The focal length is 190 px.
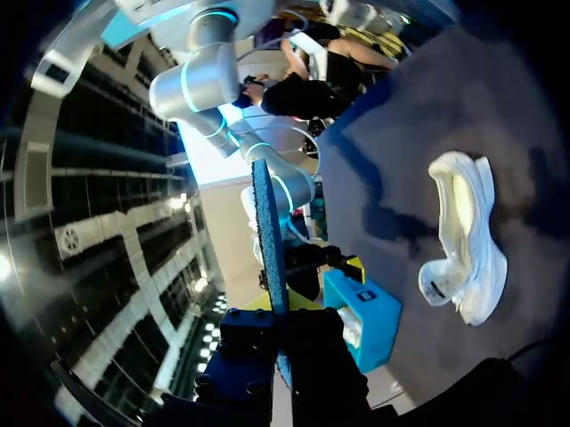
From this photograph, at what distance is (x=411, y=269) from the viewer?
15.48 inches

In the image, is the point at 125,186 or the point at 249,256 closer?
the point at 249,256

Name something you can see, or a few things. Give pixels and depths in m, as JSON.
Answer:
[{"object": "insole", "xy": [269, 233], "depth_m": 0.077}]

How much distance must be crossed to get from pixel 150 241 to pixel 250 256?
11.288 feet

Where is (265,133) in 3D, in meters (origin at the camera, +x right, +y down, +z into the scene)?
(-0.198, -0.946, 1.975)

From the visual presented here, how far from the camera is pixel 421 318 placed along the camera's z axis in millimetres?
337

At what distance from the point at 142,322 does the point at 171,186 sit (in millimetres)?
4349

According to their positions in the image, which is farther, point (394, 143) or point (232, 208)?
point (232, 208)

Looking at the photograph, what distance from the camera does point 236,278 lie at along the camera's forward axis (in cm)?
271.8

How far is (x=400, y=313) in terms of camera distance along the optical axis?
43.2cm

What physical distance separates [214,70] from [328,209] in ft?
2.906

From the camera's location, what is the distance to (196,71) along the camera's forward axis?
0.238 meters

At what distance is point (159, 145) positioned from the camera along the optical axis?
188.05 inches

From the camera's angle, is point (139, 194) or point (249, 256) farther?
point (139, 194)

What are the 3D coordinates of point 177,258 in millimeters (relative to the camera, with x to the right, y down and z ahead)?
(-3437, 1330, 5348)

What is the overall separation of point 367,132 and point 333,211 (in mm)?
483

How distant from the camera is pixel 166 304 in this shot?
4119 millimetres

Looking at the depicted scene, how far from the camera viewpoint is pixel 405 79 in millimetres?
275
